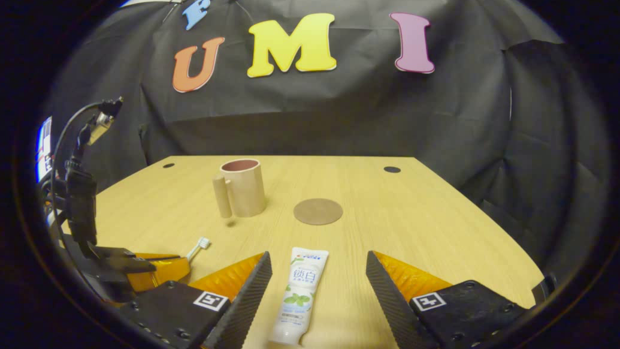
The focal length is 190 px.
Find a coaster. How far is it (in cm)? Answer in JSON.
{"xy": [318, 210], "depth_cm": 33.7}
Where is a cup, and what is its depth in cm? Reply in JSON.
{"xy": [241, 188], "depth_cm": 29.3}
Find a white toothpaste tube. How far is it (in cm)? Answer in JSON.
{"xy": [299, 294], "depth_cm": 15.7}
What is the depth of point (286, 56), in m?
0.592
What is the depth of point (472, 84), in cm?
46.9
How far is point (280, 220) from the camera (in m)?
0.309
